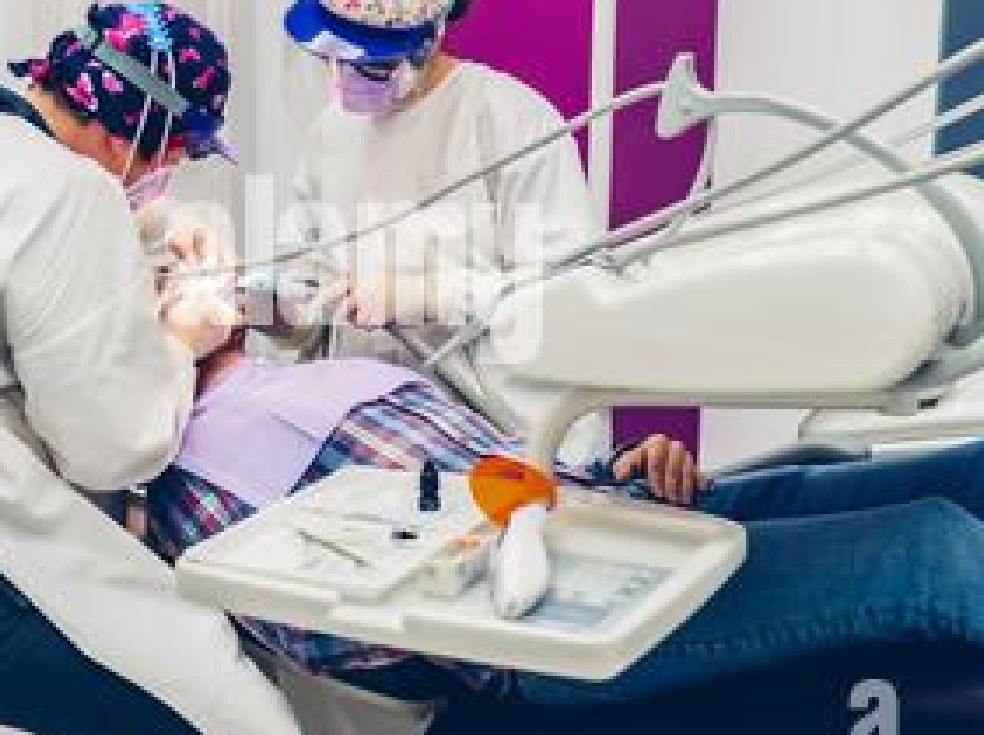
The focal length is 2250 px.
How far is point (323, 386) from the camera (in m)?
2.549
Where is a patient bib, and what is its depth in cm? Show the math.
Location: (278, 421)
Endpoints: (183, 470), (400, 369)
Size in pixels = √((400 - 183)² + (470 - 369)²) = 239 px
Actual size ≈ 26.4 cm
Distance from the camera = focal length · actual size / size in pixels = 2250 · 26.4 / 239 = 248.5 cm
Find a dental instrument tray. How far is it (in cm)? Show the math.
Location: (446, 582)
Endpoints: (180, 561), (719, 582)
Size in pixels = √((719 - 180)² + (582 - 561)²) = 539 px
Actual size ≈ 49.1 cm
Distance from the camera = focal length · actual size / size in pixels = 2250 · 49.1 / 539 = 205.0 cm
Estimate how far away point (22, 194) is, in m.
2.321
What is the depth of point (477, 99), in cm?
328.0
